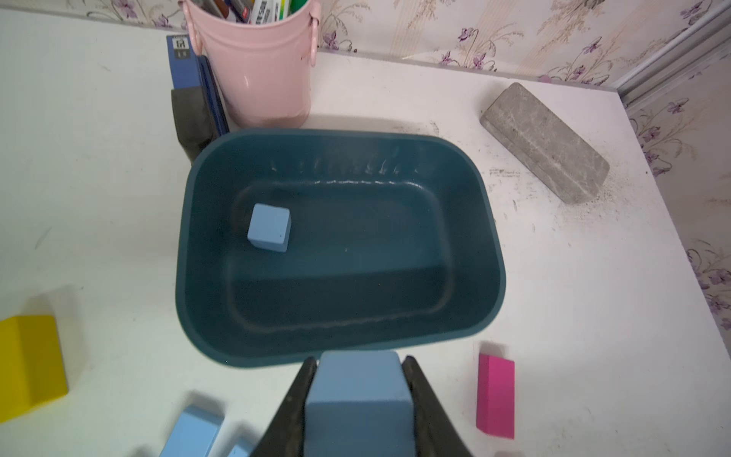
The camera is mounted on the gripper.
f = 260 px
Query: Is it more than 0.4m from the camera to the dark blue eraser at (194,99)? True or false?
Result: False
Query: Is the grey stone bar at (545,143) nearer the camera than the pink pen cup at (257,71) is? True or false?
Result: False
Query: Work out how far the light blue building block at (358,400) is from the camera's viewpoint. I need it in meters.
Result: 0.070m
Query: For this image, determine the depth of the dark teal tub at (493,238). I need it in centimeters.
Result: 22.3cm
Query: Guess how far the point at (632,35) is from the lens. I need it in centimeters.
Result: 38.4cm
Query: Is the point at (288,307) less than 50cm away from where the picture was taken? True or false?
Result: True
